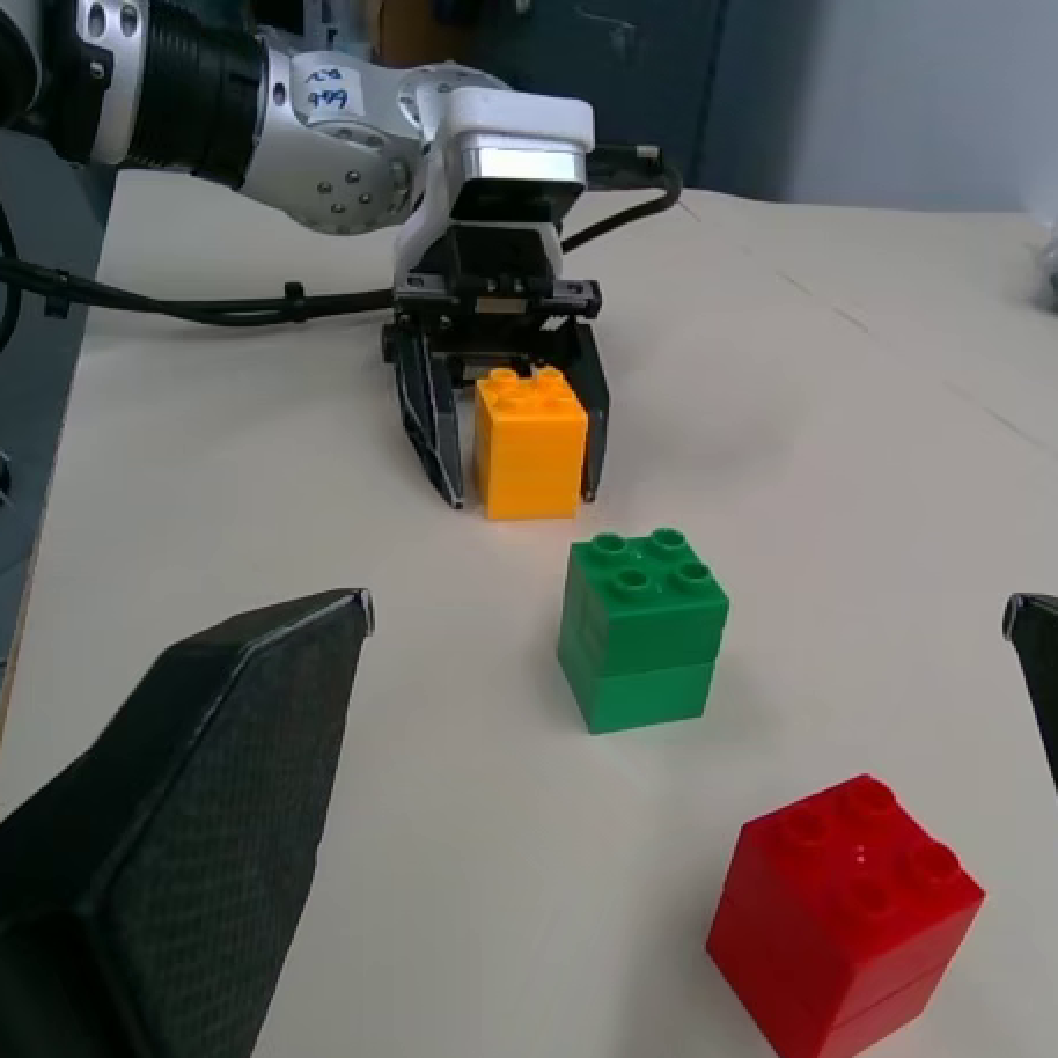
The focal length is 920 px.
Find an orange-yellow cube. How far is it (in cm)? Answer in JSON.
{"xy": [531, 417], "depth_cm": 28.2}
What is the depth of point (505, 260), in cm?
31.5
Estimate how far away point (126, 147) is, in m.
0.313
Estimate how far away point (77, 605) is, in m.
0.237
